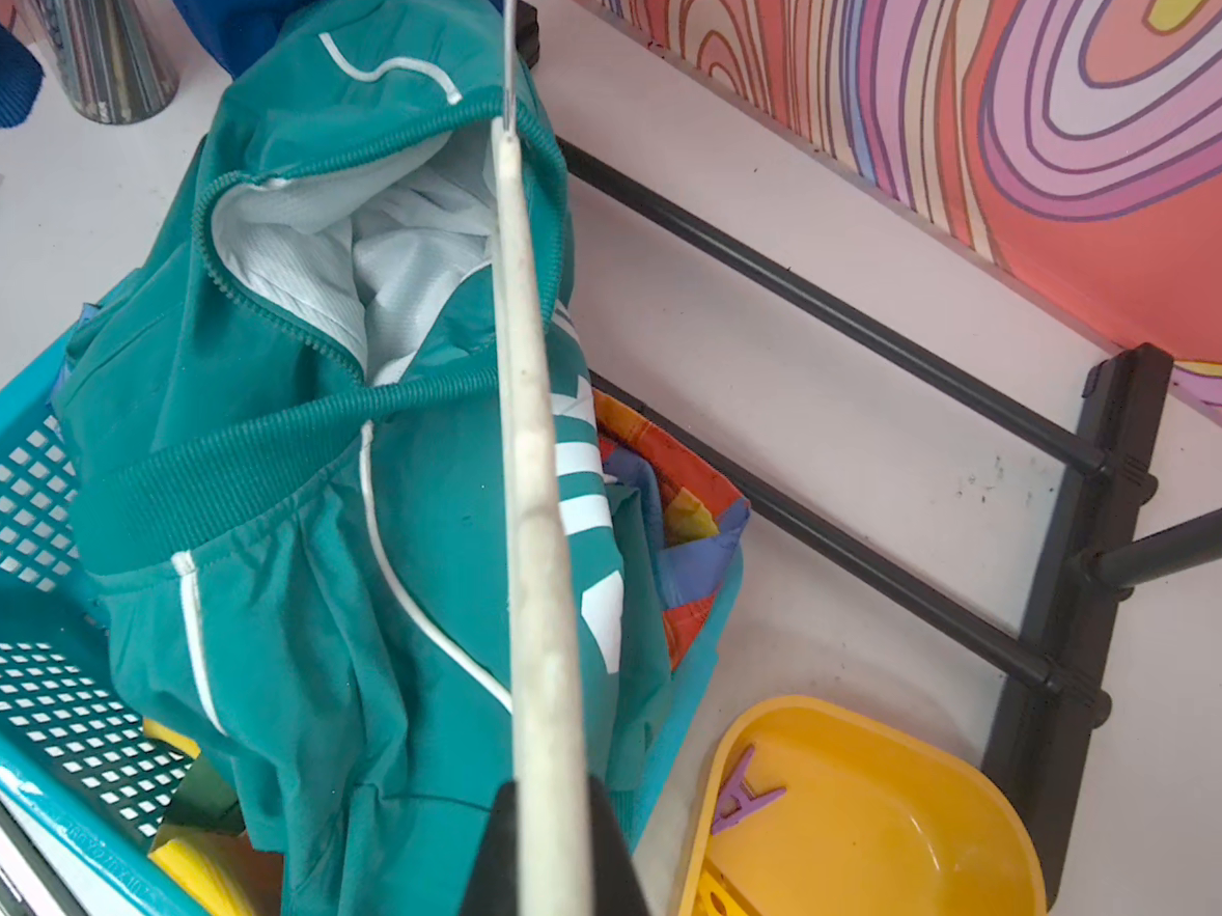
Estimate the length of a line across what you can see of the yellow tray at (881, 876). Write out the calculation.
True span ≈ 16.6 cm
Edges: (688, 871), (1039, 871)
Apparent span = 1039 - 688 = 351 px
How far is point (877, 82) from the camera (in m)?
0.593
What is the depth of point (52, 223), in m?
0.519
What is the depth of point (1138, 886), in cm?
39.7
